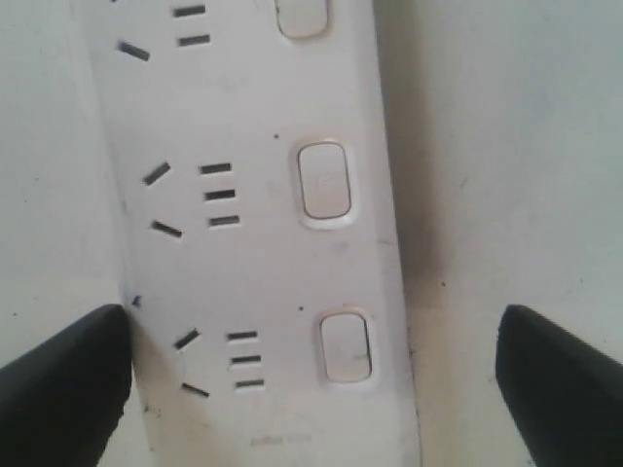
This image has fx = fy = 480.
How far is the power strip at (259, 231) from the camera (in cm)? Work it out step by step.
Real span: about 6.2 cm
Edges: (125, 246), (393, 217)
Span in pixels = sqrt((393 - 125)^2 + (246 - 217)^2) = 270 px
Depth = focal length * real span / span in pixels = 480 * 6.2 / 270 = 11.0 cm
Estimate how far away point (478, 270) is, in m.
0.140
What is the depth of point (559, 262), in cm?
13.7
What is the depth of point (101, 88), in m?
0.107
